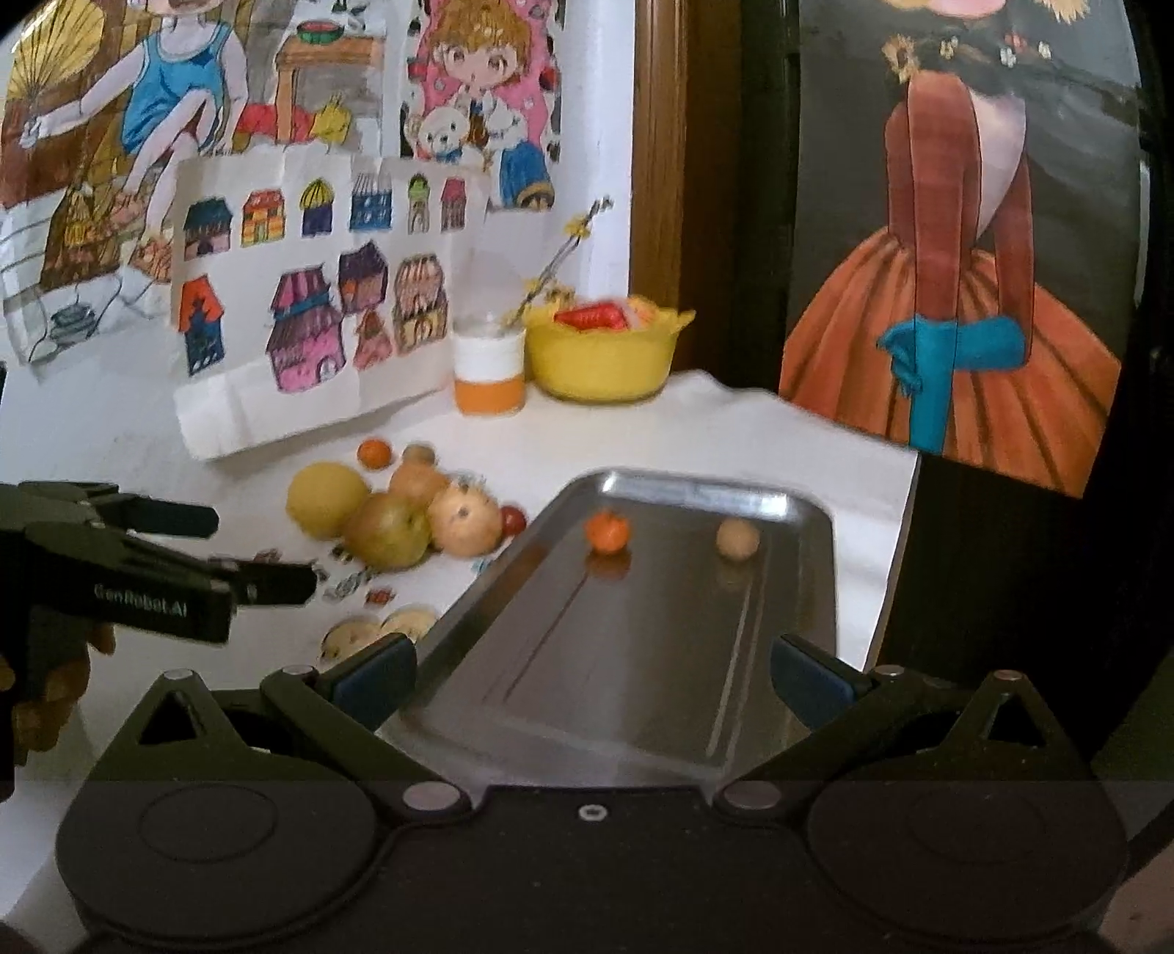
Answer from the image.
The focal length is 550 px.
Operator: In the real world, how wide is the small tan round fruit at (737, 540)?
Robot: Maybe 2.9 cm.
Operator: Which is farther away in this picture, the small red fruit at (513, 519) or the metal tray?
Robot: The small red fruit is farther.
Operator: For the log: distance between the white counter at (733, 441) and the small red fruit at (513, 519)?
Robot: I'd say 27.7 cm.
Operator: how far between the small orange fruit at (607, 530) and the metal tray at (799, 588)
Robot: 12.9 cm or so.
